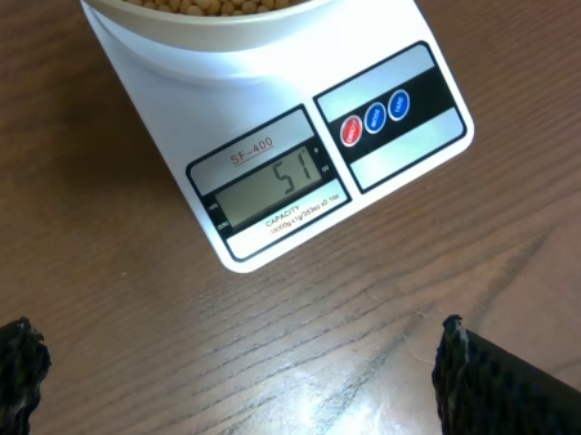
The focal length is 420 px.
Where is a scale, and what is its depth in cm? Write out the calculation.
Position in the image: (299, 124)
Endpoints: (156, 143), (414, 3)
Apparent span = sqrt((414 - 156)^2 + (143 - 3)^2) = 294 px
Real span ≈ 15.3 cm
Depth = focal length * real span / apparent span = 420 * 15.3 / 294 = 21.9 cm
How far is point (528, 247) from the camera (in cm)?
22.8
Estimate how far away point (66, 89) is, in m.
0.214
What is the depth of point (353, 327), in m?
0.221
